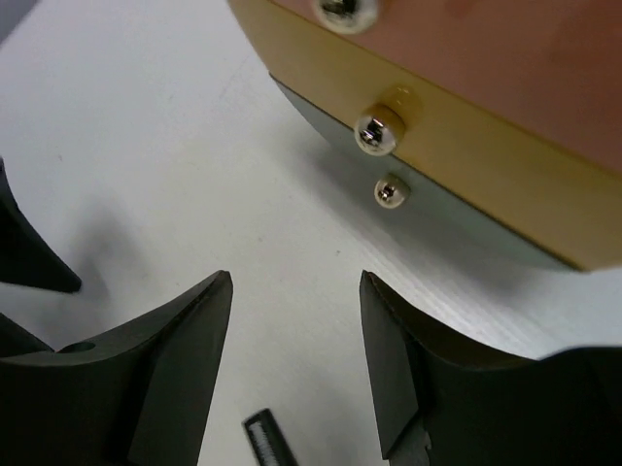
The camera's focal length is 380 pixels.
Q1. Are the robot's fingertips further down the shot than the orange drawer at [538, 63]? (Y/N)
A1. Y.

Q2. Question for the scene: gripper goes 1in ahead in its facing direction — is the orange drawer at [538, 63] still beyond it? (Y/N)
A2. N.

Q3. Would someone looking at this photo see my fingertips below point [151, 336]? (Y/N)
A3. N.

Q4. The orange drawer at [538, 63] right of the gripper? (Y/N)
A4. Y.

